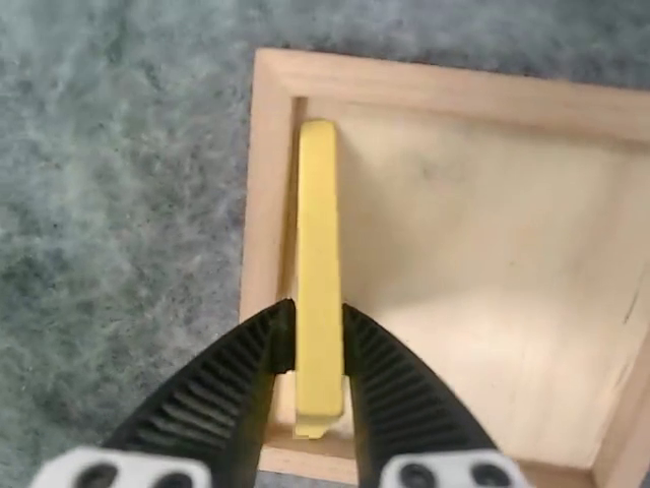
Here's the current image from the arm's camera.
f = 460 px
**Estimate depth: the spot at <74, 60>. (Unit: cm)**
14.0 cm

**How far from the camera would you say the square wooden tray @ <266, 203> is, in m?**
0.140 m

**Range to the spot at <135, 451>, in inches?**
3.0 in

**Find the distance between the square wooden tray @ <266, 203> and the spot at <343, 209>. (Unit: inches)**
0.9 in

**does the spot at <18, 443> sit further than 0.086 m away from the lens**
yes

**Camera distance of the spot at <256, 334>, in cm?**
11.1 cm

